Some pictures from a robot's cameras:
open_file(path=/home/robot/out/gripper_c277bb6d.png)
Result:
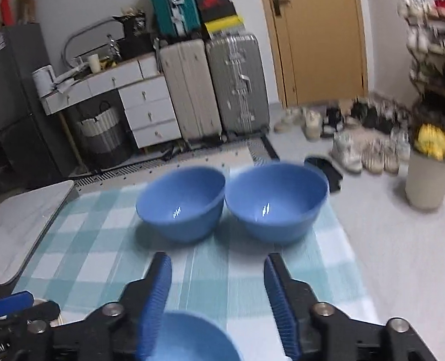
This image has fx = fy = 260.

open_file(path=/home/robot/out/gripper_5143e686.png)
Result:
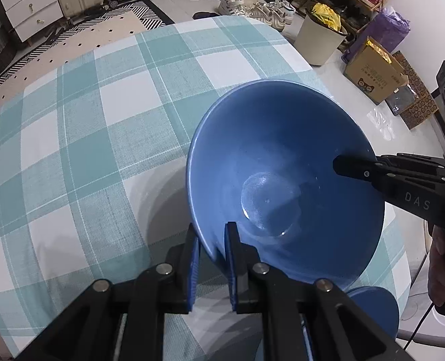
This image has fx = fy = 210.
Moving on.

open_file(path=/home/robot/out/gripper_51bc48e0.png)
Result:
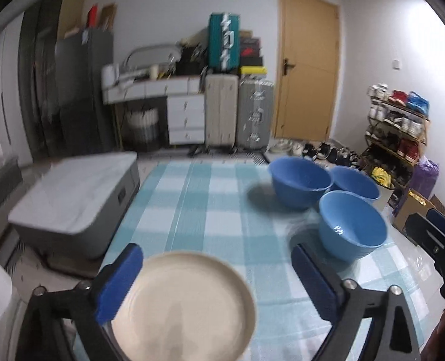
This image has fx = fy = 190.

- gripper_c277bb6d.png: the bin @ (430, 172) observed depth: 0.838 m
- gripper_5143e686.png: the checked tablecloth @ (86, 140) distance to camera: 0.214 m
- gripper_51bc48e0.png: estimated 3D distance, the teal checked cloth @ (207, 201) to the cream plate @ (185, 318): 0.291 m
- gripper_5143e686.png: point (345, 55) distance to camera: 1.038 m
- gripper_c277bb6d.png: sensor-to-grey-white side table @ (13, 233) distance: 0.766 m
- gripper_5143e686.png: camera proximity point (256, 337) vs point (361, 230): Point (361, 230)
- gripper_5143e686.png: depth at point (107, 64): 0.248 m
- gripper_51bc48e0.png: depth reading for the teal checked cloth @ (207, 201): 0.464 m
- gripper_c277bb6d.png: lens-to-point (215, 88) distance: 1.703 m
